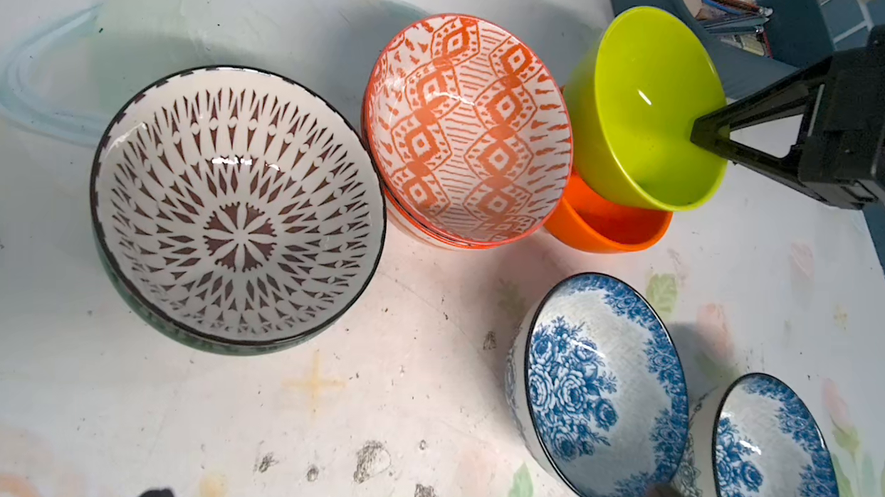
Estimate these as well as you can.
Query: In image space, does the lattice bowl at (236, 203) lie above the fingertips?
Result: yep
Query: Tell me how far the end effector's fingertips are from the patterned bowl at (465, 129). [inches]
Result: approximately 9.0 in
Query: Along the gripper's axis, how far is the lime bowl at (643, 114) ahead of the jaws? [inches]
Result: approximately 9.8 in
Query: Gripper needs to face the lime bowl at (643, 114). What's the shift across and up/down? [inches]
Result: 6.2 in to the right / 0.2 in up
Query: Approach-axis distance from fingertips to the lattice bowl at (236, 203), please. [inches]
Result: approximately 6.0 in
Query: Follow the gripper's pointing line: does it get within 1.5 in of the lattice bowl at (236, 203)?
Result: nope
